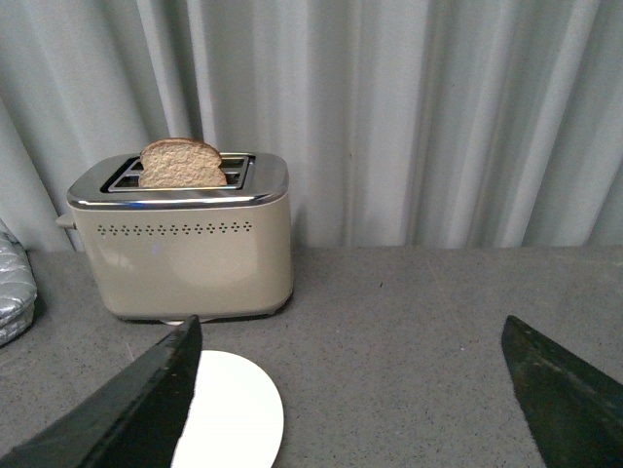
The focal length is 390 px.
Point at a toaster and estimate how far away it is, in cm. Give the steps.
Position in the image: (186, 249)
Edges: (82, 240), (290, 231)
Apparent size = sqrt((290 - 82)^2 + (240 - 231)^2) = 208 px
Real size: about 23.9 cm
Depth = focal length * real size / apparent size = 390 * 23.9 / 208 = 44.8 cm
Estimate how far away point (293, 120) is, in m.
0.591
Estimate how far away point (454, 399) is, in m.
0.407
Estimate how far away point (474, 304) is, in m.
0.541
